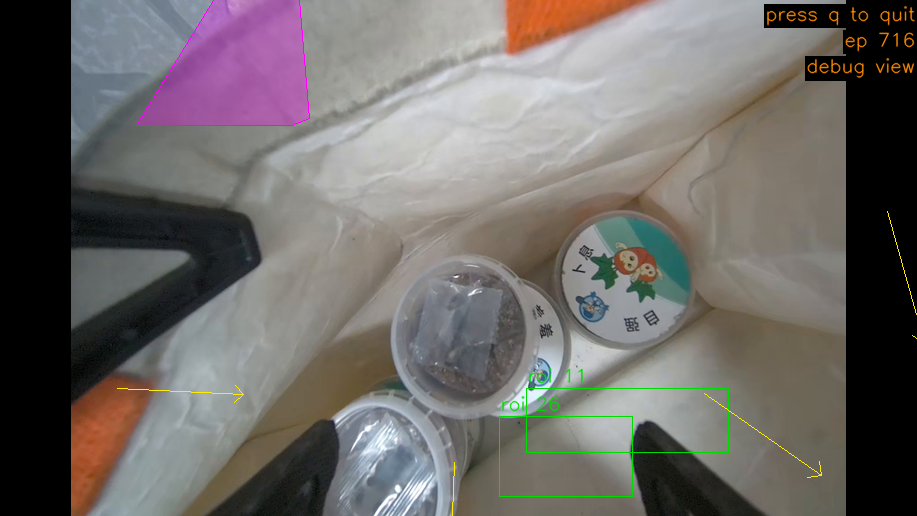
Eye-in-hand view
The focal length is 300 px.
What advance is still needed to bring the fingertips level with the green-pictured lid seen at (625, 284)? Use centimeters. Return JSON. {"answer_cm": 10.1}
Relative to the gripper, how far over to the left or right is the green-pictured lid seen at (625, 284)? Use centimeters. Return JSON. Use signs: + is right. {"right_cm": 8.8}
